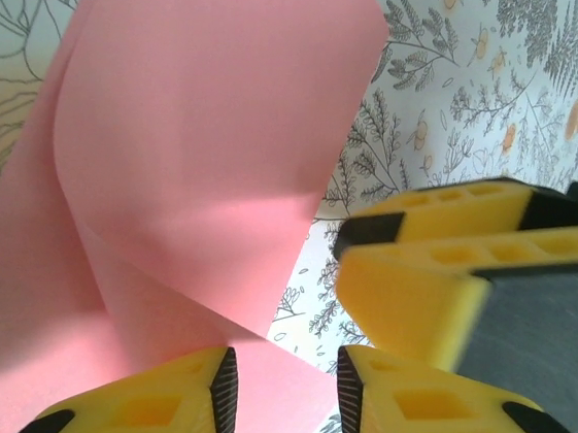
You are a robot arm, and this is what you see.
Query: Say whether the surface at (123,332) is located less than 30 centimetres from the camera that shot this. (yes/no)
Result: Yes.
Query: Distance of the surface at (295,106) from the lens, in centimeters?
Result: 13.1 centimetres.
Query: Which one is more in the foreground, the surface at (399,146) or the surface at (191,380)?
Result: The surface at (191,380).
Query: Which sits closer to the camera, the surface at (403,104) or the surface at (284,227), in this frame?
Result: The surface at (284,227).
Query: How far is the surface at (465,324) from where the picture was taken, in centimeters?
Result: 8.7 centimetres.
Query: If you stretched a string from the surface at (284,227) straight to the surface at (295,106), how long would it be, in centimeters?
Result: 4.2 centimetres.
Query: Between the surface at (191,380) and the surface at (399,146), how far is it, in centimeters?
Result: 14.4 centimetres.
